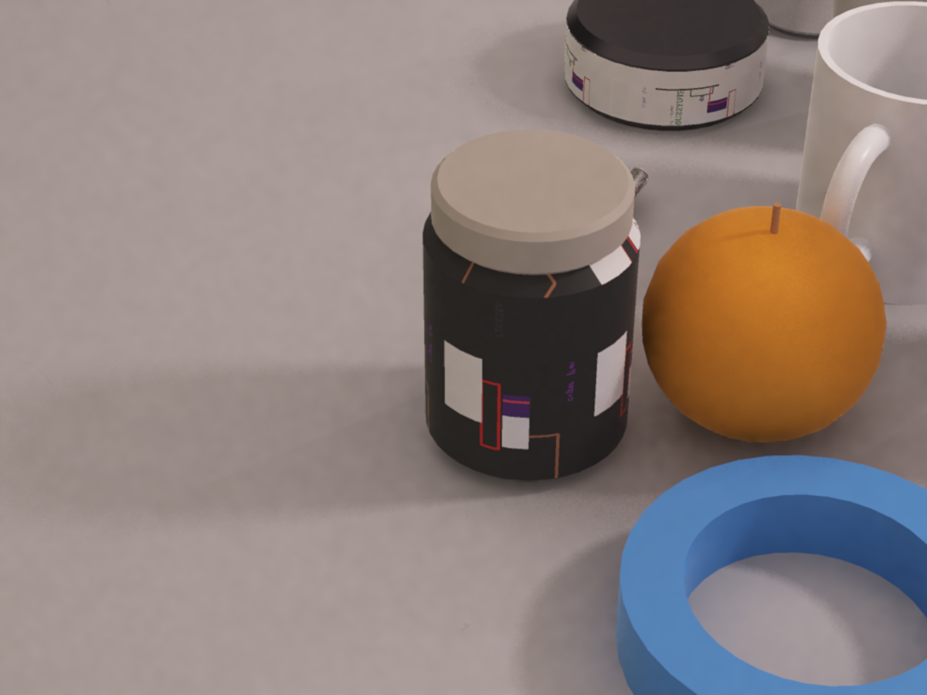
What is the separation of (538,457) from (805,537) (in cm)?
8.6

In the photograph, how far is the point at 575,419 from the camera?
575 millimetres

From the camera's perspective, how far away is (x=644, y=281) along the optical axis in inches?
26.85

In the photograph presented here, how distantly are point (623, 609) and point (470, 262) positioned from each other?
112mm

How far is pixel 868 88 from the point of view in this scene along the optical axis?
62.9 centimetres

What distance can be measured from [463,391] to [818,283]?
114mm

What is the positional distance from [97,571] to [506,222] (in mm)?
164

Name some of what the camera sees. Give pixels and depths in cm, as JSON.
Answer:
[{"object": "can", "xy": [666, 59], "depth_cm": 74.5}, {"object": "jar", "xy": [529, 303], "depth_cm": 54.3}]

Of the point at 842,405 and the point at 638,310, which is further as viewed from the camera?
the point at 638,310

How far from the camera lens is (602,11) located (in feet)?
2.54

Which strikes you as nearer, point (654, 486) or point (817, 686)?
point (817, 686)

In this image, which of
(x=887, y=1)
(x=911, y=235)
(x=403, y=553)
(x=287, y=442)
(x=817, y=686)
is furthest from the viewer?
(x=887, y=1)

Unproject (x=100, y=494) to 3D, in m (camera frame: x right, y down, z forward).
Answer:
(-0.116, 0.047, 0.590)

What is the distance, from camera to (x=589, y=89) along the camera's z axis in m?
0.77

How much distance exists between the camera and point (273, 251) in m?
0.70

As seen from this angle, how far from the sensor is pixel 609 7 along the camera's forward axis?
778 millimetres

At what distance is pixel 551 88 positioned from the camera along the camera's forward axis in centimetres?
79.4

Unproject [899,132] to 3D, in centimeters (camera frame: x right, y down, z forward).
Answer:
(14.8, -7.3, 62.9)
